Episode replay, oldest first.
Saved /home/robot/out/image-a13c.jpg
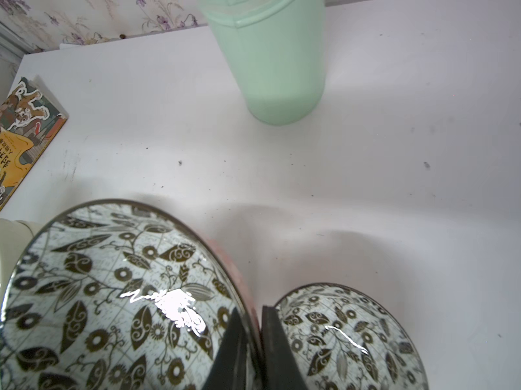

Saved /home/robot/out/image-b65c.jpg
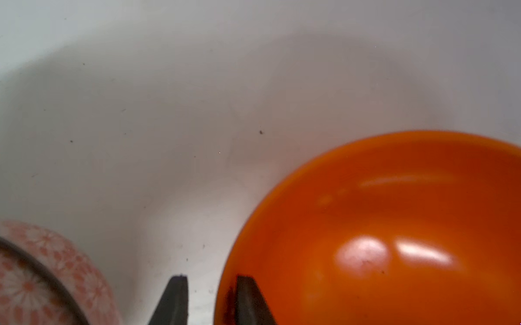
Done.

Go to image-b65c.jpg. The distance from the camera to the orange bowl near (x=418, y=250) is 0.12 m.
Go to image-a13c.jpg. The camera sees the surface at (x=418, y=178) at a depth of 0.23 m.
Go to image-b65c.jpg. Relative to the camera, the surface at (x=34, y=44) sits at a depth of 0.12 m.
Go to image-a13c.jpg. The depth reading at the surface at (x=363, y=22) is 0.29 m.
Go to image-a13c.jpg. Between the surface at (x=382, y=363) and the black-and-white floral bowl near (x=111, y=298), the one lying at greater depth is the surface at (x=382, y=363).
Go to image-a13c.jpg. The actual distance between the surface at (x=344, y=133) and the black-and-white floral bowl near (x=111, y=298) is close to 0.26 m.
